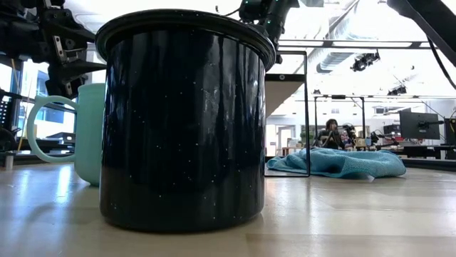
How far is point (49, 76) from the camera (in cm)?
37.5
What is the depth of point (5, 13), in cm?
37.8
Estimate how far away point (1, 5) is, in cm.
36.5
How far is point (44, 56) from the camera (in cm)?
36.9
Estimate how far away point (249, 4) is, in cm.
61.4
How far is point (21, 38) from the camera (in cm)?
34.5
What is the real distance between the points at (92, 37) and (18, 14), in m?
0.162
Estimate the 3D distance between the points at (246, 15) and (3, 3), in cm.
50.0
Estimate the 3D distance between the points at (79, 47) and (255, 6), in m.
0.423
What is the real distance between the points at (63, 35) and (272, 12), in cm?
45.0
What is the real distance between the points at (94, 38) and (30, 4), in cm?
8.0
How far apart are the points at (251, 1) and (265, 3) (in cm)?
3.6
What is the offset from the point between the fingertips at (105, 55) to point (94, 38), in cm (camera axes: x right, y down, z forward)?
-0.8, -2.1, -1.6
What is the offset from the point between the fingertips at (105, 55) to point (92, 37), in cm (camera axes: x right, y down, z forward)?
-1.0, -2.2, -1.6
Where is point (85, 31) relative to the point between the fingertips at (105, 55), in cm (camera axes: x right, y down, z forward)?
-2.4, -3.4, -1.2
